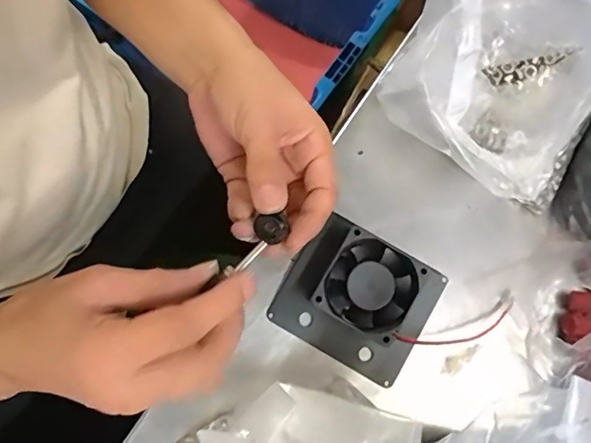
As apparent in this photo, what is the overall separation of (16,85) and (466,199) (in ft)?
1.12

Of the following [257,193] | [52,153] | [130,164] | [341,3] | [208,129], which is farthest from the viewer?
[341,3]

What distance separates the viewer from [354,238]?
0.32 m

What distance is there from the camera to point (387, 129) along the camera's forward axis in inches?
14.82

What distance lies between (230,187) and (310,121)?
0.222ft

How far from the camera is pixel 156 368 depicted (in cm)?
22.6

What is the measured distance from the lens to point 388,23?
3.204 ft

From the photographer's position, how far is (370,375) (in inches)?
13.26

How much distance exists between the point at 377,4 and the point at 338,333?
32.78 inches

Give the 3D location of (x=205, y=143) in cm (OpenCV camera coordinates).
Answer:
(-5.9, -5.1, 32.1)

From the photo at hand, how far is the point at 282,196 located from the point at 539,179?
170 mm

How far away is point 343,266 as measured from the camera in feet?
1.05

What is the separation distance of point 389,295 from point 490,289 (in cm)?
8.9

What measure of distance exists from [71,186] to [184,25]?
18.9 cm

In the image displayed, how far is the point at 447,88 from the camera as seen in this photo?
0.989 feet

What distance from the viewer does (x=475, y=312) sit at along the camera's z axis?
352mm

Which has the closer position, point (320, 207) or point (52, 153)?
point (320, 207)

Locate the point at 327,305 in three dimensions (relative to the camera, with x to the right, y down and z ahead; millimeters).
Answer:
(21, 54, 316)

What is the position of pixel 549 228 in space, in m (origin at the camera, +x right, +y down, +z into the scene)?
(0.193, 0.005, 0.371)

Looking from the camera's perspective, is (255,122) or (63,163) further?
(63,163)

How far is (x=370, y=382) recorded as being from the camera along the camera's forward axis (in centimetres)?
33.6

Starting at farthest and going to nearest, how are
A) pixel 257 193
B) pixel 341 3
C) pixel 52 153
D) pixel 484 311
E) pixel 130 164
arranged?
pixel 341 3
pixel 130 164
pixel 52 153
pixel 484 311
pixel 257 193

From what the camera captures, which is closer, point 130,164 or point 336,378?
point 336,378
